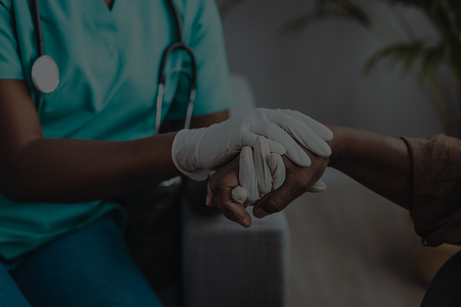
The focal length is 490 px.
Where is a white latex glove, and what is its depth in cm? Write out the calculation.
Pixel: (244, 134)
Opposite edges: (171, 152), (327, 128)
Size in the image = sqrt((327 - 171)^2 + (152 - 128)^2) = 158 px
True size: about 22.0 cm
Depth = focal length * true size / size in the image = 490 * 22.0 / 158 = 68.2 cm
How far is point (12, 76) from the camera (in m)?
0.726
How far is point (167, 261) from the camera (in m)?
0.980
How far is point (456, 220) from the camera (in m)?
0.666
